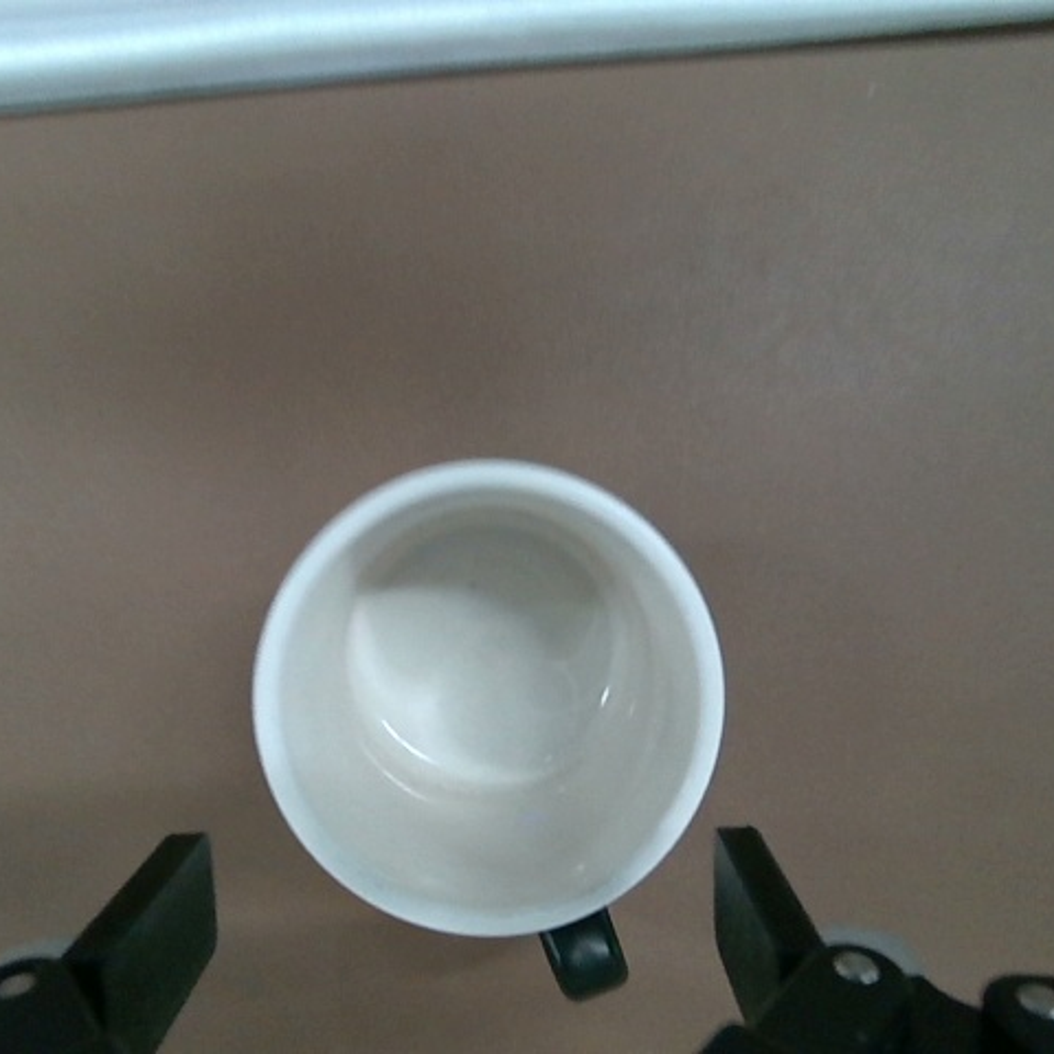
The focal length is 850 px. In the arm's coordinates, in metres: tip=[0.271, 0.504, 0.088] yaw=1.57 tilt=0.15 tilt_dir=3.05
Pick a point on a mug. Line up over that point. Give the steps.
Mug: pixel (488, 697)
Spot straight below the gripper: (478, 742)
Error right in the picture ≈ 0.003 m
Error up in the picture ≈ 0.013 m
Picture right, in the arm's axes = (cos(yaw), sin(yaw)) = (cos(1.57), sin(1.57)) = (0.001, 1.000)
Picture up, in the arm's axes = (-sin(yaw), cos(yaw)) = (-1.000, 0.001)
Move = error right · picture right + error up · picture up = 0.003 · (0.001, 1.000) + 0.013 · (-1.000, 0.001) = (-0.013, 0.003) m
Target = tip + move = (0.271, 0.504) + (-0.013, 0.003) = (0.258, 0.507) m
Length of the move = √((-0.013)² + 0.003²) = 0.013 m
Lined up to begin with (within 0.02 m)? 0.013 < 0.02, so yes
